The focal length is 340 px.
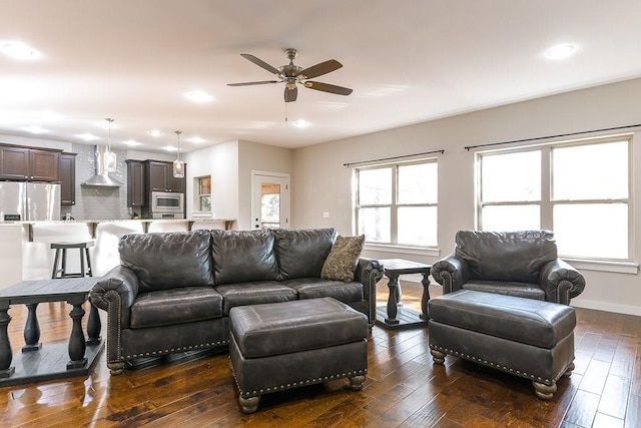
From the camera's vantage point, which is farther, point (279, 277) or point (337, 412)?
point (279, 277)

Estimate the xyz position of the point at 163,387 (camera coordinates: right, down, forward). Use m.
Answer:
(-1.02, 1.13, 2.24)

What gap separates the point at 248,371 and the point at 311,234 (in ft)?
6.36

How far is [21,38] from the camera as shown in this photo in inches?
112

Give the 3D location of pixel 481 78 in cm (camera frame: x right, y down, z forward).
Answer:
(178, -150, 380)

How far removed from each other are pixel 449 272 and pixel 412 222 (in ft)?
9.30

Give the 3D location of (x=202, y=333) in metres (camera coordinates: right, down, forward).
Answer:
(-0.90, 0.91, 2.62)

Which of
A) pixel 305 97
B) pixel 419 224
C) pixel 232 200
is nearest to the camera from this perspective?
pixel 305 97

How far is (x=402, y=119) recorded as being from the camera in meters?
5.51

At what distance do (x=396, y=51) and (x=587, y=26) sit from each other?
4.87 feet

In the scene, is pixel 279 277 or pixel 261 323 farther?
pixel 279 277

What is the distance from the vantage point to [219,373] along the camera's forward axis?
245 centimetres

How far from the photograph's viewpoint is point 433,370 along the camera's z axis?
2.47 meters

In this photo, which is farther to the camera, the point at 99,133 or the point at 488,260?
the point at 99,133

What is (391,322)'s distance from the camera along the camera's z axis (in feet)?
11.2

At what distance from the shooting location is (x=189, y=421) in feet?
6.11

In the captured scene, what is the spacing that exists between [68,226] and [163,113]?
83.5 inches

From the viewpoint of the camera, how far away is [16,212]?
6.09 m

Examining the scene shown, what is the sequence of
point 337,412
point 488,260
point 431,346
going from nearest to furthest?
point 337,412 < point 431,346 < point 488,260

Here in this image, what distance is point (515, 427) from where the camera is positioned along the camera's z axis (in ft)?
5.94

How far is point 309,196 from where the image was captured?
7461 mm

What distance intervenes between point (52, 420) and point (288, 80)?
293cm

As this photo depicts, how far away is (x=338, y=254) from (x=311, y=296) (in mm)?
561
